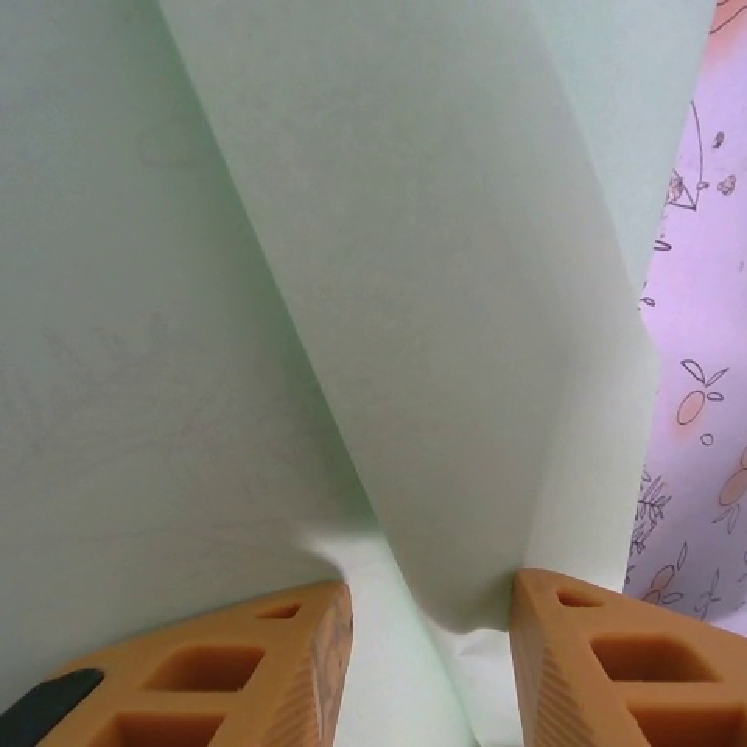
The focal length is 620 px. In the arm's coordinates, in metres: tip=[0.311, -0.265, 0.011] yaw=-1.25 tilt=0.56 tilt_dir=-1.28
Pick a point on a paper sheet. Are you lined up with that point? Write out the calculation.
Paper sheet: at (136, 467)
Spot straight below the gripper: (413, 588)
Offset right in the picture ≈ -0.033 m
Offset up in the picture ≈ 0.035 m
Picture right, in the arm's axes = (cos(yaw), sin(yaw)) = (cos(-1.25), sin(-1.25)) = (0.315, -0.949)
Picture up, in the arm's axes = (-sin(yaw), cos(yaw)) = (0.949, 0.315)
Move = offset right × picture right + offset up × picture up = -0.033 × (0.315, -0.949) + 0.035 × (0.949, 0.315) = (0.023, 0.042) m
Target = tip + move = (0.311, -0.265) + (0.023, 0.042) = (0.334, -0.223) m
Distance to move = √(0.023² + 0.042²) = 0.048 m
Lined up (within 0.02 m)? 0.048 ≥ 0.02, so no
